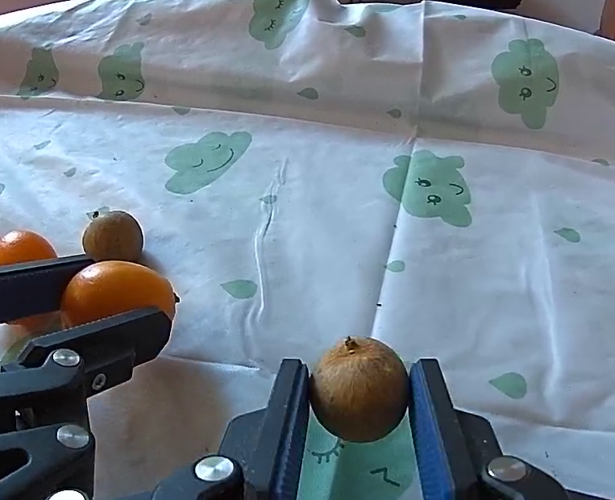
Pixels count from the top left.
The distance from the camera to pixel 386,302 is 7.3 in.
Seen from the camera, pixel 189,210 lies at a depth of 9.3 in.
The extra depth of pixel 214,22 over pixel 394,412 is 8.7 in.
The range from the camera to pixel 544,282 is 7.6 in.
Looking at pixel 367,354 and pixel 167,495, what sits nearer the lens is pixel 167,495.
